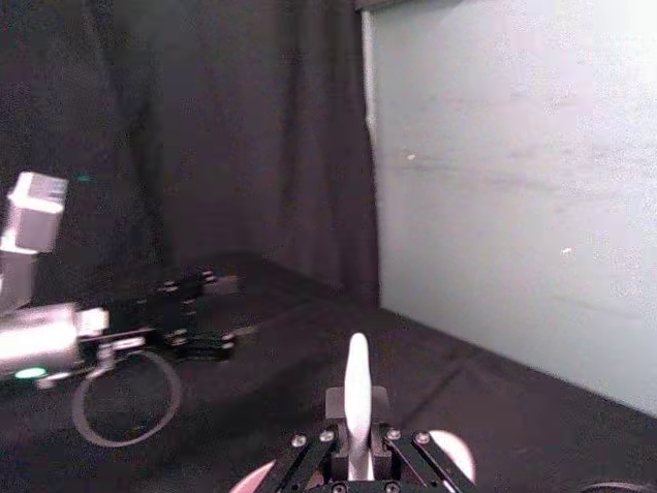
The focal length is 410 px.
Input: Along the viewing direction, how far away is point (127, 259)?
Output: 79.9 centimeters.
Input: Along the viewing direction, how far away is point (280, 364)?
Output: 50.3 centimeters.
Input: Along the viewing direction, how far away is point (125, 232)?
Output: 78.1 centimeters.
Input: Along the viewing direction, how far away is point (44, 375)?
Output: 34.9 centimeters.
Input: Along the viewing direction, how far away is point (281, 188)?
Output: 91.8 centimeters.
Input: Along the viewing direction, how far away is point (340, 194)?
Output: 94.5 centimeters.
